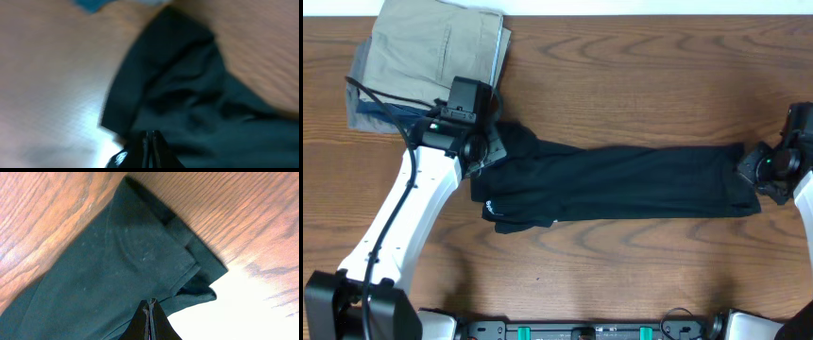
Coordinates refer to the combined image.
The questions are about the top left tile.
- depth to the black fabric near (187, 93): 217 mm
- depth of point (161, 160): 60 mm
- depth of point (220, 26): 222 mm
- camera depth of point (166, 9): 209 mm
